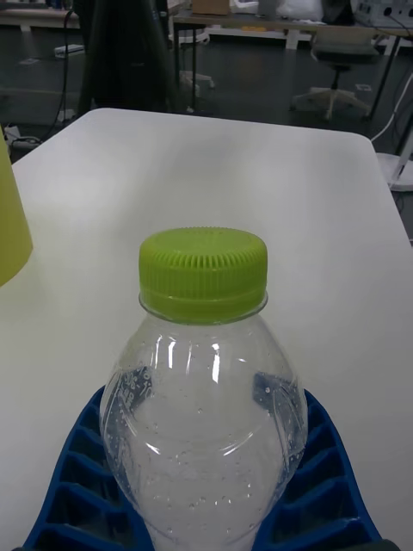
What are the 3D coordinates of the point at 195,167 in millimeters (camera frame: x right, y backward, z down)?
(-16, -559, -181)

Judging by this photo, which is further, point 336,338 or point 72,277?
point 72,277

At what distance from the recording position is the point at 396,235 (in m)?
0.435

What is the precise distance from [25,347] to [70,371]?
52 mm

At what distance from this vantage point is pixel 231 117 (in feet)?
9.798

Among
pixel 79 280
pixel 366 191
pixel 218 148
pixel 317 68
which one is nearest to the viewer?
pixel 79 280

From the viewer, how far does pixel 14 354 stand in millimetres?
292

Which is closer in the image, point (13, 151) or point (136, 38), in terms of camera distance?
point (136, 38)

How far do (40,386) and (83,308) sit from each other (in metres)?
0.084

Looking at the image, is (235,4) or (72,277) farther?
(235,4)

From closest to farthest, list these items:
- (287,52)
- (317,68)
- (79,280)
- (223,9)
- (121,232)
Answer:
1. (79,280)
2. (121,232)
3. (223,9)
4. (317,68)
5. (287,52)

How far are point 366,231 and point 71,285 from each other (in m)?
0.367

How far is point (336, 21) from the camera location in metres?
2.293

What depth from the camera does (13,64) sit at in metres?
3.946

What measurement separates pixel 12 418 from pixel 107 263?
0.593ft

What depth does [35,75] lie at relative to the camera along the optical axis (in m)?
3.595

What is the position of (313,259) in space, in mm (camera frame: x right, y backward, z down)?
(127, -395, -21)

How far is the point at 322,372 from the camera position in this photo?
0.942ft

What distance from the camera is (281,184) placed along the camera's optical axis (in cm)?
52.4

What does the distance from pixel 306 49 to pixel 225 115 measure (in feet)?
10.568

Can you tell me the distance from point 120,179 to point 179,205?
0.119 m

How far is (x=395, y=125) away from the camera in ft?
8.838

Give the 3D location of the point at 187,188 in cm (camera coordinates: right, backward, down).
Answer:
(-2.7, -51.0, -13.4)
